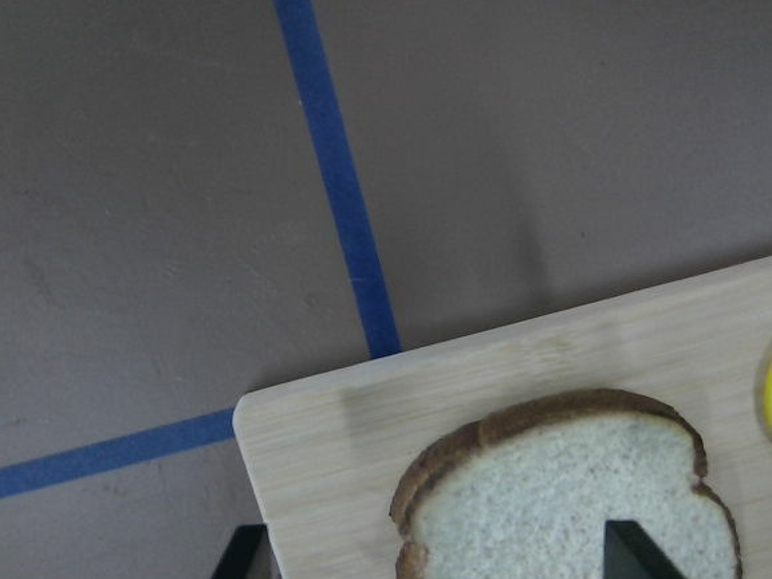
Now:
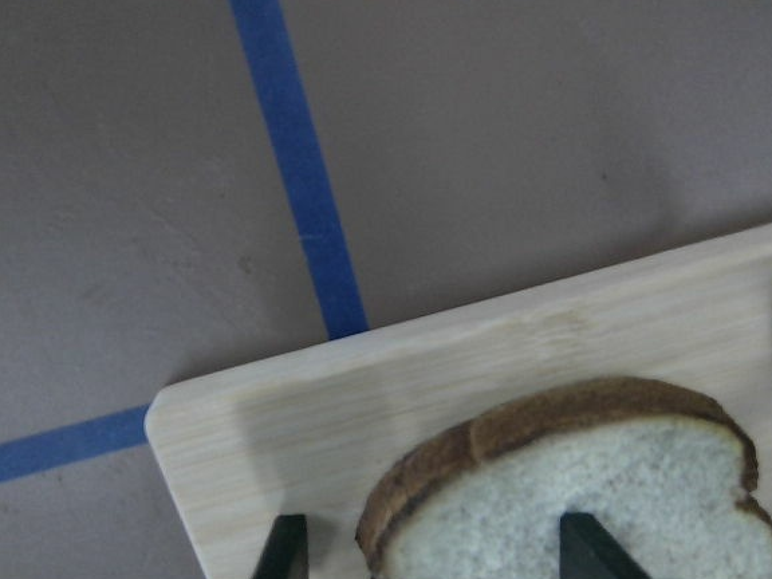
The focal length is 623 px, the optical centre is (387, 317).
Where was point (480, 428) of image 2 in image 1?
[486, 423]
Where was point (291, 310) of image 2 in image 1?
[343, 335]
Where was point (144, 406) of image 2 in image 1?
[228, 409]
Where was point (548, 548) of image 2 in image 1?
[542, 527]
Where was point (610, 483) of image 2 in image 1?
[591, 471]
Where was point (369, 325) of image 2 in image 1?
[402, 347]
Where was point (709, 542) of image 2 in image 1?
[672, 520]
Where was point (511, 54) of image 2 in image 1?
[509, 145]
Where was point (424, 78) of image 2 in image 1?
[444, 163]
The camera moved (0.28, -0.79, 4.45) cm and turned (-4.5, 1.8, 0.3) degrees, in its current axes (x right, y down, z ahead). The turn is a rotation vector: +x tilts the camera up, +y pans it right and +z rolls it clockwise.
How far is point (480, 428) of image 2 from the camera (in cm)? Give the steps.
Same point in image 1: (486, 423)
Lens distortion: small
With the camera's turn undone = (486, 423) rotated by (4.5, -1.8, -0.3) degrees = (466, 372)
Parallax in y = 372 - 428 = -56 px
Pixels from centre = 372 - 317 = 55 px
Depth = (focal length × move down - pixels from centre × move ahead) / parallax = (623 × (-0.79) - 55 × 4.45) / (-56) = (-492.17 - 244.75) / (-56) = -736.92 / (-56) = 13.2 cm
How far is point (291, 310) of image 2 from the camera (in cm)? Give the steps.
Same point in image 1: (343, 335)
Lens distortion: small
With the camera's turn undone = (343, 335) rotated by (4.5, -1.8, -0.3) degrees = (323, 286)
Parallax in x = 323 - 291 = 32 px
Pixels from centre = 323 - 387 = -64 px
Depth = (focal length × move right - pixels from centre × move ahead) / parallax = (623 × 0.28 - (-64) × 4.45) / 32 = (174.44 - (-284.8)) / 32 = 459.24 / 32 = 14.4 cm
